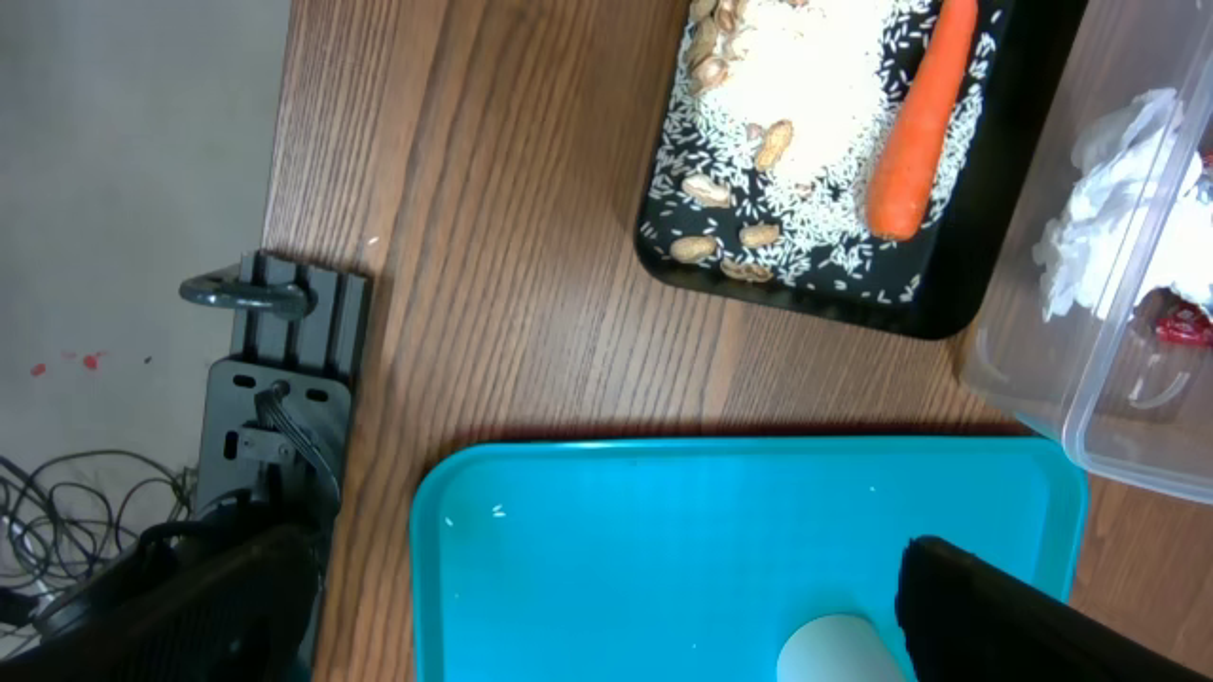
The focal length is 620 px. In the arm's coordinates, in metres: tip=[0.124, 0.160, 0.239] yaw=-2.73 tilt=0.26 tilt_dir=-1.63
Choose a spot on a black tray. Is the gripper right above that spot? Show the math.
Black tray: pixel (950, 254)
Spot straight below the gripper: (552, 302)
Gap right in the image ~ 0.218 m
Gap up in the image ~ 0.028 m
Image right, in the arm's axes = (cos(yaw), sin(yaw)) = (cos(-2.73), sin(-2.73)) = (-0.916, -0.400)
Image up, in the arm's axes = (-sin(yaw), cos(yaw)) = (0.400, -0.916)
Move = gap right * image right + gap up * image up = 0.218 * (-0.916, -0.400) + 0.028 * (0.400, -0.916) = (-0.188, -0.113) m
Goal = tip + move = (0.124, 0.160) + (-0.188, -0.113) = (-0.064, 0.047) m
Length of the move = sqrt((-0.188)**2 + (-0.113)**2) = 0.219 m
Lined up (within 0.02 m)? 0.219 >= 0.02, so no
